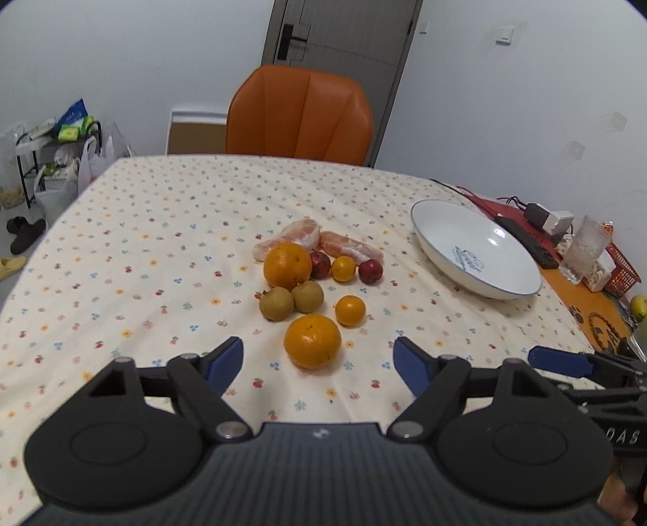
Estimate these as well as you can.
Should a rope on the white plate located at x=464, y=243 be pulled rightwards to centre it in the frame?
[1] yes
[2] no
[2] no
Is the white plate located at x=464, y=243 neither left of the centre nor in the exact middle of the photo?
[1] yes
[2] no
[1] yes
